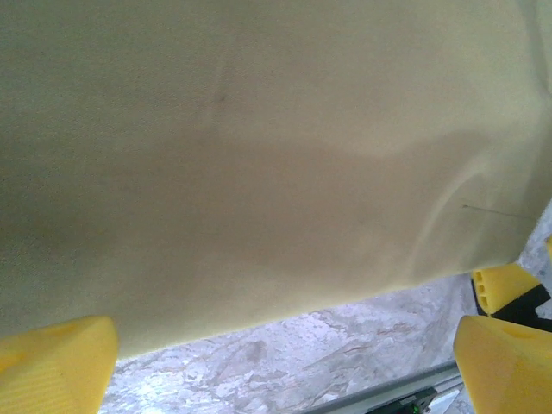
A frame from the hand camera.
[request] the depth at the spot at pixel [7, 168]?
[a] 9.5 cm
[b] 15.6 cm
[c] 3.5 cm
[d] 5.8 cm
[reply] [a]
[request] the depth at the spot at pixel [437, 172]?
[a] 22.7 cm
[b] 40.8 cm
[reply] [a]
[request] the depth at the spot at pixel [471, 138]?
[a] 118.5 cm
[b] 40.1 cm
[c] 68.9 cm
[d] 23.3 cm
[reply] [d]
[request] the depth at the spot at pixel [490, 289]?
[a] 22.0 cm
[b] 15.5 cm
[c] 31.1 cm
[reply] [c]
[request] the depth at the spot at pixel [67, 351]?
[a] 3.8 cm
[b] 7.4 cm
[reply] [b]
